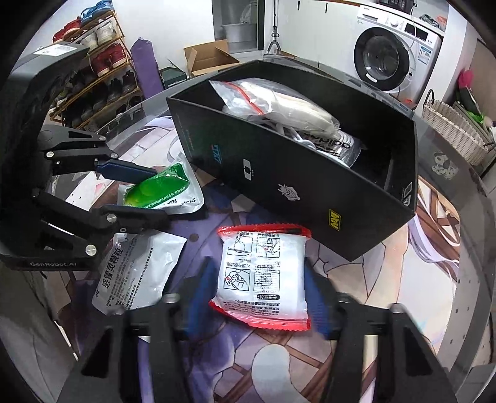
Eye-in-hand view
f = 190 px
estimated 3D distance, the green pouch at (x=158, y=189) to the white pouch at (x=136, y=273): 7 centimetres
object width the red-edged packet: 5 centimetres
farther object (the white pouch at (x=136, y=273) | the green pouch at (x=158, y=189)): The green pouch
the red-edged packet range from camera: 10 centimetres
